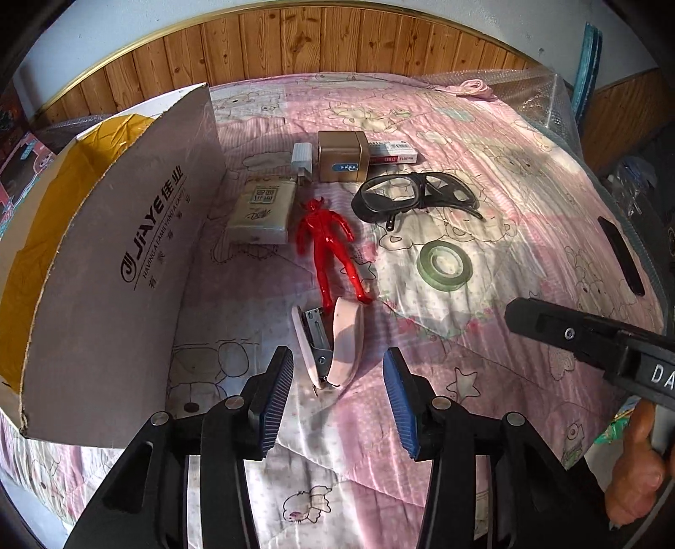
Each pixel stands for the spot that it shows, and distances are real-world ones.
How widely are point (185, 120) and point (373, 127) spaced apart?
28.8 centimetres

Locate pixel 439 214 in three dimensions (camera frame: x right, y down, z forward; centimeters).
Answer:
(10.8, -7.6, 25.2)

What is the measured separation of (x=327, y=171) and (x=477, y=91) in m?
0.597

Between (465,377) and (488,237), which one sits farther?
(488,237)

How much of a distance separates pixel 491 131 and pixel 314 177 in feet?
1.415

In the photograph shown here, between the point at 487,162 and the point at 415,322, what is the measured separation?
31.8 centimetres

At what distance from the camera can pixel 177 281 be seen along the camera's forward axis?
0.595 ft

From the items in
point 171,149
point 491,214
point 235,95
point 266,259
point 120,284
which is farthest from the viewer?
point 235,95

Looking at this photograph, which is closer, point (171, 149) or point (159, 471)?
point (159, 471)

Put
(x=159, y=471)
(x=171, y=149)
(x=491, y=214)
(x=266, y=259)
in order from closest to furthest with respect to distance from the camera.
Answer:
1. (x=159, y=471)
2. (x=171, y=149)
3. (x=266, y=259)
4. (x=491, y=214)

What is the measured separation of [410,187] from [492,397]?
23.2cm

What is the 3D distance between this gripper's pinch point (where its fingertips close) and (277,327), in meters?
0.069

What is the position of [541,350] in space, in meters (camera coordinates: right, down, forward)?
(0.187, 0.058, 0.178)

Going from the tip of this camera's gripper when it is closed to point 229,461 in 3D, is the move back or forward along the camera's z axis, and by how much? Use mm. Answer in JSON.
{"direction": "back", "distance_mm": 80}

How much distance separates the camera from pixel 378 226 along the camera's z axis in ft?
0.780

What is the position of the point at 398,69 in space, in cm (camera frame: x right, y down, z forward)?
(16.2, -57.0, 49.2)

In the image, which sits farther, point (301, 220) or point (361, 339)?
point (301, 220)

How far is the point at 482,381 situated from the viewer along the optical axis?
167 millimetres

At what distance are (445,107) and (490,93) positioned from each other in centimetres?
23.7

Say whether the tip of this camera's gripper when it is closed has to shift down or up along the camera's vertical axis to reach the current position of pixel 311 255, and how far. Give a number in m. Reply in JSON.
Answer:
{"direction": "up", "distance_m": 0.061}

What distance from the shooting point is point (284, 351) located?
0.112 meters

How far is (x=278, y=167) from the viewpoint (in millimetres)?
280

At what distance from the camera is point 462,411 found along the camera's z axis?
69 mm

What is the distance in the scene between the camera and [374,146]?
0.286 metres

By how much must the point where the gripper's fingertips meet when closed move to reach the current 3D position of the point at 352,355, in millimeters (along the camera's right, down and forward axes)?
(10, 7, 22)

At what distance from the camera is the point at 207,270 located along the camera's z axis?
0.206 meters

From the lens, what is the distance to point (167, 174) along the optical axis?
15.0cm
